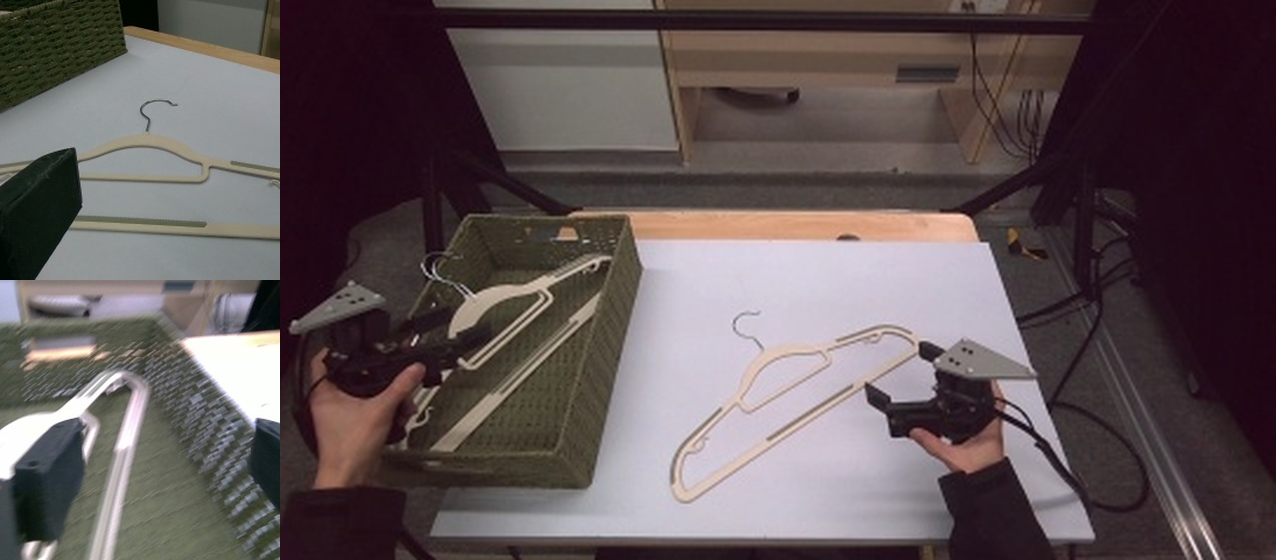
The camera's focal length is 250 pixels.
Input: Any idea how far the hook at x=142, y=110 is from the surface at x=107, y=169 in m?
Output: 0.114
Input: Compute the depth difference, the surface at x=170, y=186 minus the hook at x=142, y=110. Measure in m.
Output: -0.110
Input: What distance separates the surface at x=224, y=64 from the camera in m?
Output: 0.432
